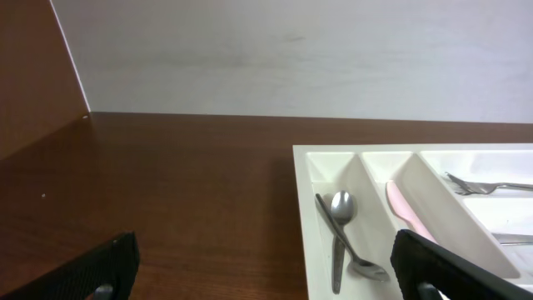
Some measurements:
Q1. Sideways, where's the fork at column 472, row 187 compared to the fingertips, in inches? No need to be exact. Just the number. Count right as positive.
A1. 11

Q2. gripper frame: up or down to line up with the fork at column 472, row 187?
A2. down

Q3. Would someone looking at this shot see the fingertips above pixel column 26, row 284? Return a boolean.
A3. true

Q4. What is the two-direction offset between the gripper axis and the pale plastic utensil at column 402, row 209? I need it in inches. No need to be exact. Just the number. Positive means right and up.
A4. 7, -6

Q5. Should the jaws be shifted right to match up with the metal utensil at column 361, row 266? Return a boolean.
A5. true

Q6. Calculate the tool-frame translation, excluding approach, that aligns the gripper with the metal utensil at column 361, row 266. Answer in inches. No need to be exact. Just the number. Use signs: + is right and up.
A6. 4, -6

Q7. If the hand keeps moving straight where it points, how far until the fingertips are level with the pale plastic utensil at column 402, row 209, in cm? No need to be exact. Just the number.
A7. 21

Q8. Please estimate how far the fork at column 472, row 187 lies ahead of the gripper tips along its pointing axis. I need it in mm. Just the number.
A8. 249

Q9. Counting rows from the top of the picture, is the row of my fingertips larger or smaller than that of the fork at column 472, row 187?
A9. larger

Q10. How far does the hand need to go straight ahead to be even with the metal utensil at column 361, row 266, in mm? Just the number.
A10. 128

